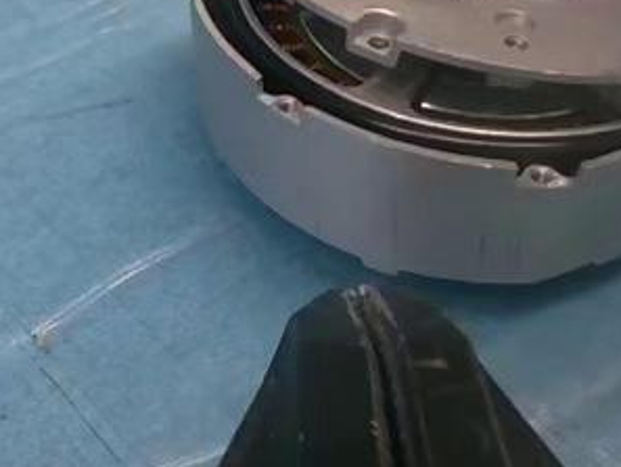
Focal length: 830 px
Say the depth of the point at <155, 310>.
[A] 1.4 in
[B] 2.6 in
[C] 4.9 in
[C]

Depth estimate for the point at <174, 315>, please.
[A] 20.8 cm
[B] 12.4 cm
[B]

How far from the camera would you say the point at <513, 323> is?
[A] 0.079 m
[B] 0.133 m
[B]

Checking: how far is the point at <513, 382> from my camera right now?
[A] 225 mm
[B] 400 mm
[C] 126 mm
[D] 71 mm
[C]

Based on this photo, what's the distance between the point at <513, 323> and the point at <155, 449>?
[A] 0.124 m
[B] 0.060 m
[B]

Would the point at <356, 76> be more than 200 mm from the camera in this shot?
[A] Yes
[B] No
[B]

